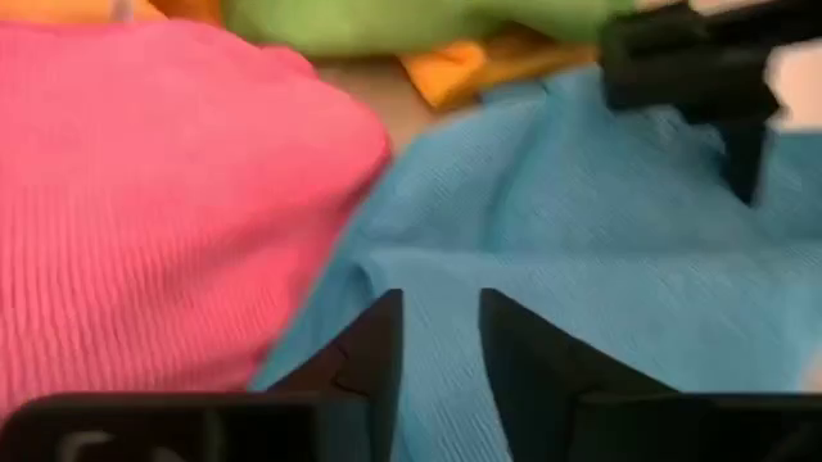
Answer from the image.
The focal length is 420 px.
Q1. In the gripper's frame of reference, is the pink towel at (193, 161) up or down from the jaws' axis, and how much (mm)? Digits only. Positive means down.
A1. -33

Q2. Measured only along the gripper's pointing direction, how far away from the fingertips is the blue towel at (558, 200) (mm)? Digits only.
A2. 64

Q3. In the left-right direction, how far is the pink towel at (193, 161) from the fingers (mm)? Digits only. Use signs: + is right.
A3. -74

Q4. What forward distance along the gripper's axis separates the fingertips from the pink towel at (193, 161) (mm)? Digits only.
A4. 24

Q5. For the blue towel at (558, 200), what's the left/right correction for the gripper (mm)? Digits only. Count right as positive.
A5. +48

